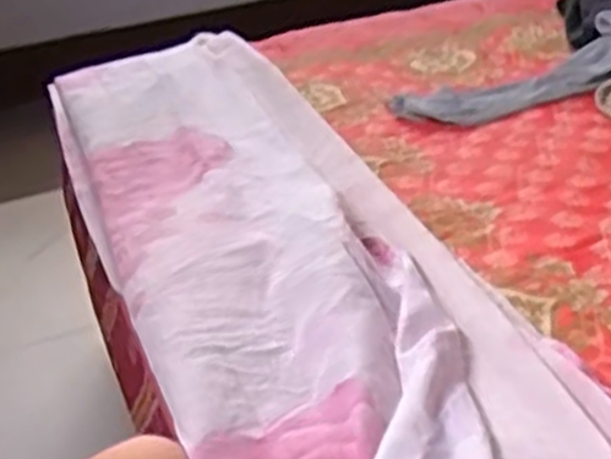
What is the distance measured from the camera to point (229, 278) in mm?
842

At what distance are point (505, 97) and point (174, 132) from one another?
0.460 m

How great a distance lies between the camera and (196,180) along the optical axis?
1.039 metres

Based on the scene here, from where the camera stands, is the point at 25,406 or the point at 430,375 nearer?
the point at 430,375

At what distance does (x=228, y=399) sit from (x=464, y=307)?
0.708ft

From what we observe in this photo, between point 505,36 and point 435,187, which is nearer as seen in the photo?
point 435,187

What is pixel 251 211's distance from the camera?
951 millimetres

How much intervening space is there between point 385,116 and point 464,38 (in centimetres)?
36.8

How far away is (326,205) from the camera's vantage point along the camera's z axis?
36.00 inches

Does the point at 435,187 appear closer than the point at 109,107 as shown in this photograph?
Yes

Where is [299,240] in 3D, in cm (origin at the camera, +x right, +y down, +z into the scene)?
(-0.6, 1.0, 86.2)

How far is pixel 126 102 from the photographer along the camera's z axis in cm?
133.7

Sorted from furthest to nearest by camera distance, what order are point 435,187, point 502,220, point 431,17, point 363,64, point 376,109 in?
point 431,17, point 363,64, point 376,109, point 435,187, point 502,220

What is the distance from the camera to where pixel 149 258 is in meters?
0.905

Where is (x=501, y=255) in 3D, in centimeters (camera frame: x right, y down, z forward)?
(19.2, 2.5, 90.8)

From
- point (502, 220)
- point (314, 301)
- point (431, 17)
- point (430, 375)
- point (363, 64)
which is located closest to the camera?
point (430, 375)

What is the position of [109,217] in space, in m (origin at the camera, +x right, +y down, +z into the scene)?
(-0.215, -0.014, 1.023)

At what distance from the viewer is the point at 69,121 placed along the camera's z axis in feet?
4.299

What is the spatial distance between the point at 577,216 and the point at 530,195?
0.220ft

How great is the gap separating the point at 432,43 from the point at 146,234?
75.5 cm

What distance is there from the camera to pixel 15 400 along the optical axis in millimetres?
1583

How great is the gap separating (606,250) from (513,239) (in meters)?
0.091

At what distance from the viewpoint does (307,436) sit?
68.8cm
